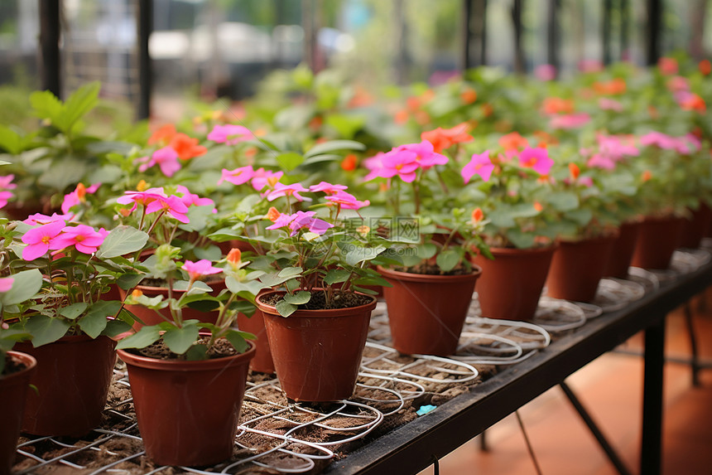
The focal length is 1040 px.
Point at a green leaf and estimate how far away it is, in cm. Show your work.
Pixel: (334, 147)
Edge pixels: (304, 154), (364, 145)
Apparent size = sqrt((364 - 304)**2 + (154 - 145)**2) = 61 px
Real size ~ 8.2 cm
Depth = focal length * real size / apparent size = 1040 * 8.2 / 61 = 139.8 cm
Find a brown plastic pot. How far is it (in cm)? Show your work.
Pixel: (188, 406)
Edge pixels: (133, 401), (239, 411)
Apparent size = sqrt((239 - 133)**2 + (411 - 401)**2) = 106 px
Real size ~ 9.9 cm
Depth = focal length * real size / apparent size = 1040 * 9.9 / 106 = 97.1 cm
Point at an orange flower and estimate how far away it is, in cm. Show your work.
Pixel: (447, 137)
Edge pixels: (420, 138), (471, 135)
Apparent size = sqrt((471 - 420)**2 + (138 - 135)**2) = 51 px
Real size ~ 6.6 cm
Depth = focal length * real size / apparent size = 1040 * 6.6 / 51 = 134.6 cm
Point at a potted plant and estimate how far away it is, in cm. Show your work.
Pixel: (426, 247)
Edge pixels: (418, 144), (435, 353)
Apparent size = sqrt((435 - 418)**2 + (353 - 144)**2) = 210 px
Real size ~ 25.3 cm
Depth = focal length * real size / apparent size = 1040 * 25.3 / 210 = 125.3 cm
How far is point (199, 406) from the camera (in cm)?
95.8
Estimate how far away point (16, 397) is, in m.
0.932
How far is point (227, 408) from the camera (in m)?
0.973
